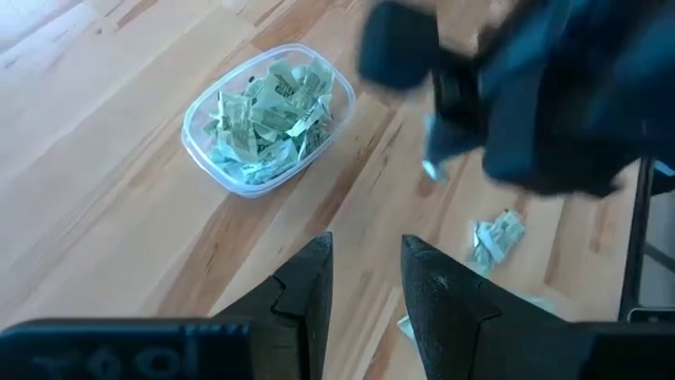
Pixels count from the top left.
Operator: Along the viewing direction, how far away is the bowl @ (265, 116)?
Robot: Maybe 278 millimeters.
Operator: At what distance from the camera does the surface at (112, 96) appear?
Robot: I'd estimate 297 millimeters.
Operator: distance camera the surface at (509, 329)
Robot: Close to 55 millimeters.
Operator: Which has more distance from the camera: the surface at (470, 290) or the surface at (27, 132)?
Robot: The more distant is the surface at (27, 132).
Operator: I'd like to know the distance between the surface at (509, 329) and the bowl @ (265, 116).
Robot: It comes to 254 millimeters.
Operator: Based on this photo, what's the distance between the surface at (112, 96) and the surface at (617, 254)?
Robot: Roughly 549 millimeters in a straight line.
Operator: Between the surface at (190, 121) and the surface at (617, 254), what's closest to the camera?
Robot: It's the surface at (190, 121).
